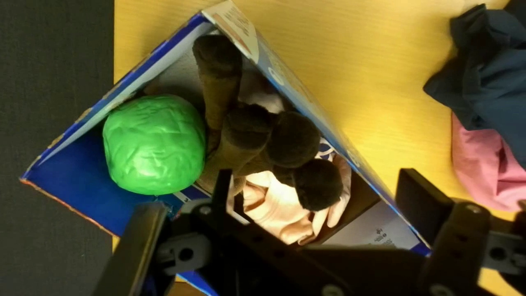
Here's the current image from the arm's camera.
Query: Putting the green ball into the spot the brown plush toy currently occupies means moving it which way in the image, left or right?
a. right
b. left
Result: a. right
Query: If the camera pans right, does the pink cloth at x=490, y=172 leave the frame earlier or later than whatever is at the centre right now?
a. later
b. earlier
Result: a. later
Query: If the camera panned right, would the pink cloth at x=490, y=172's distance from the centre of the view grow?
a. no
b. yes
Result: a. no
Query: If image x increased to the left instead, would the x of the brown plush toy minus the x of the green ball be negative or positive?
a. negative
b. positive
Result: a. negative
